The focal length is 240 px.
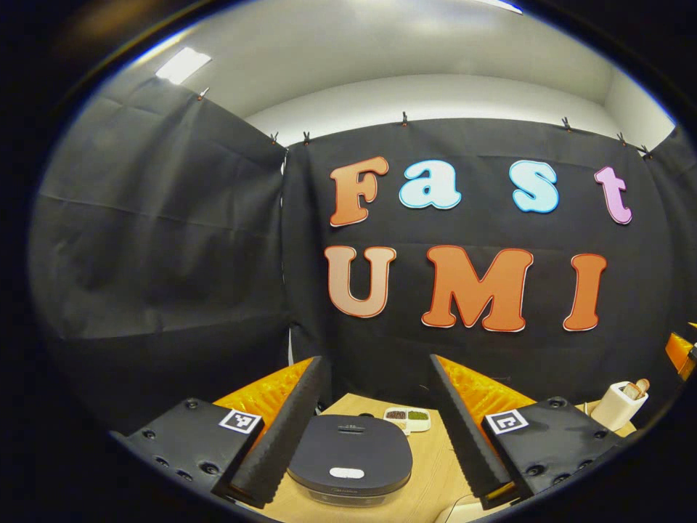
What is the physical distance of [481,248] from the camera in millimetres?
665

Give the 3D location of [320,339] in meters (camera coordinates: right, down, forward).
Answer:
(-0.148, 0.444, 1.104)

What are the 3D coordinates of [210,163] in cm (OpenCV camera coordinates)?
(-58.5, -45.6, 76.3)

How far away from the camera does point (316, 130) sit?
4.240 feet

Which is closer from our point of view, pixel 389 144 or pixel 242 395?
pixel 242 395

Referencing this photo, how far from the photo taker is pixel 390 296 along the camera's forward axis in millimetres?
845

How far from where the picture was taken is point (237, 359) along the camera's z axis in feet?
2.586

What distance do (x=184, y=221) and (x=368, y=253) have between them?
71.2 centimetres

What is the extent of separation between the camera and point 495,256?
635mm

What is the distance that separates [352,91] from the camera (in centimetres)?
129.0

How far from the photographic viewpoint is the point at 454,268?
0.701 metres

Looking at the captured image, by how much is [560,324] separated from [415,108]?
4.547 feet

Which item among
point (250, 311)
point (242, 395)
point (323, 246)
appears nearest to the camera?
point (242, 395)

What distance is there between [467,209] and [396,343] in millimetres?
626

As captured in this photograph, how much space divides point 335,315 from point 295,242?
0.449 metres

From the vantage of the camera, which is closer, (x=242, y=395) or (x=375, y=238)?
(x=242, y=395)

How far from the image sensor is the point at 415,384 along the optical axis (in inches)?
30.42
